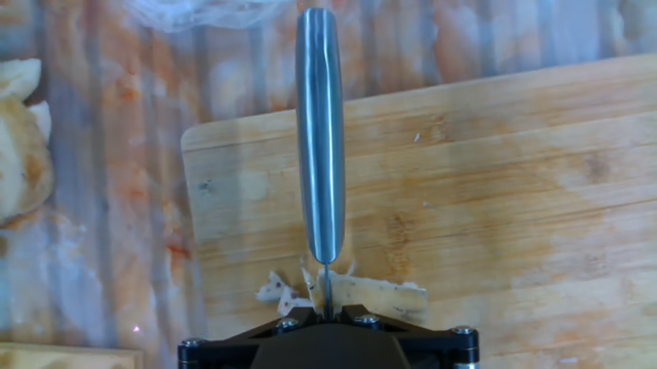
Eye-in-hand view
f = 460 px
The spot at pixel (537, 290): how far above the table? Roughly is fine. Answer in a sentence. Relative to the table, the height of the spot at pixel (537, 290) is 2 cm.
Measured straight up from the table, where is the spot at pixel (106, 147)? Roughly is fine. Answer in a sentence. Measured up from the table, the spot at pixel (106, 147) is at 0 cm.
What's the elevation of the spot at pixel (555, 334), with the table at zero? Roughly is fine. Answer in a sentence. The spot at pixel (555, 334) is 2 cm above the table.
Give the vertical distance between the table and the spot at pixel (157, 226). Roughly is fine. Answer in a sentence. Measured up from the table, the spot at pixel (157, 226) is at 0 cm.
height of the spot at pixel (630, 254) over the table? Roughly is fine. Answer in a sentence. Relative to the table, the height of the spot at pixel (630, 254) is 2 cm.
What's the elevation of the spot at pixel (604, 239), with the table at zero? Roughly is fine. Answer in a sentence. Relative to the table, the height of the spot at pixel (604, 239) is 2 cm.
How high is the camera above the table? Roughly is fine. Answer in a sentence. The camera is 32 cm above the table.
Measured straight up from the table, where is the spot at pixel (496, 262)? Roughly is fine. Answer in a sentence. The spot at pixel (496, 262) is 2 cm above the table.
